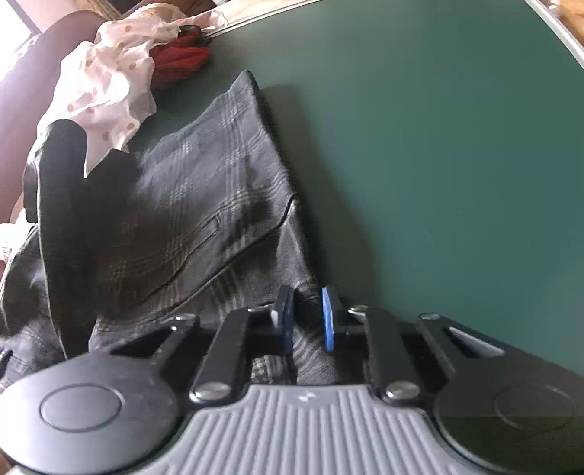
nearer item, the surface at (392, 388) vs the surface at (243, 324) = surface at (392, 388)
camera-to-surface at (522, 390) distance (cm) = 5
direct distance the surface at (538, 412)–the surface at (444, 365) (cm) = 3
